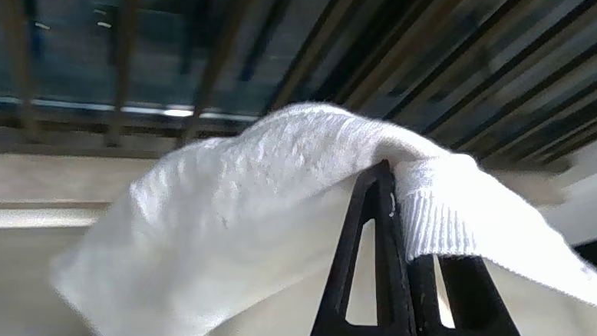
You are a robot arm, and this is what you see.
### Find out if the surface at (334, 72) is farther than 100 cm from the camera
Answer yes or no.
No.

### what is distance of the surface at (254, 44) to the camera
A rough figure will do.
76 cm.

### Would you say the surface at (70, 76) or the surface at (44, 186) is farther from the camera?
The surface at (44, 186).

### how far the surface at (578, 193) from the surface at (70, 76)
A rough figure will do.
119 cm.

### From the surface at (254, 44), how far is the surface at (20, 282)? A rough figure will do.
86 cm.

